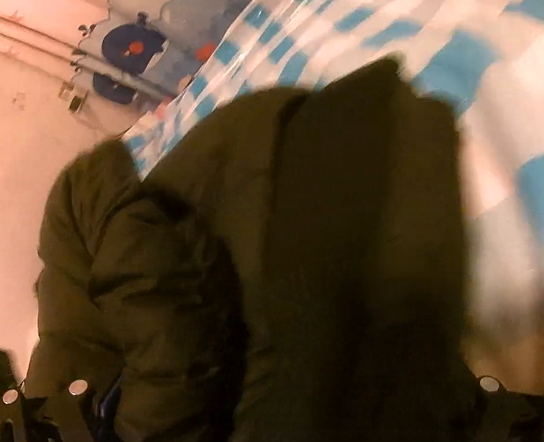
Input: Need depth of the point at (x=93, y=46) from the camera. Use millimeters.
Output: 717 mm
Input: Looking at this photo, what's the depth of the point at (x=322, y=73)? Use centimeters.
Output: 29 cm
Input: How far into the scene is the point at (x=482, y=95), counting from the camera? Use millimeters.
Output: 115 mm
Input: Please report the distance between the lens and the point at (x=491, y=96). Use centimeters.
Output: 11 cm
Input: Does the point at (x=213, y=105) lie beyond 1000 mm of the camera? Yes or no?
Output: No
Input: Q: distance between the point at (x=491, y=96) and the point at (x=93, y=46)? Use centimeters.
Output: 111 cm
